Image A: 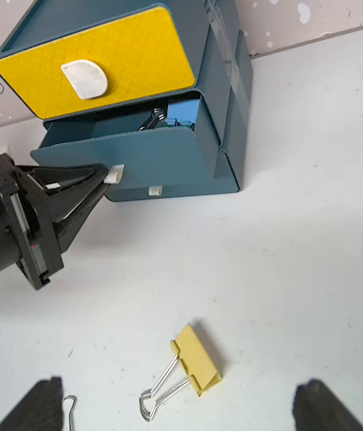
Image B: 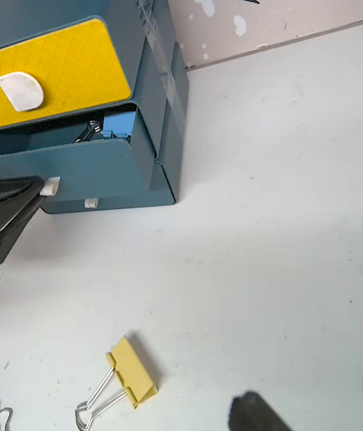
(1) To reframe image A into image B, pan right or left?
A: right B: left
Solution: A: right
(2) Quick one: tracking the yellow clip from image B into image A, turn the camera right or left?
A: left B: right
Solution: B: right
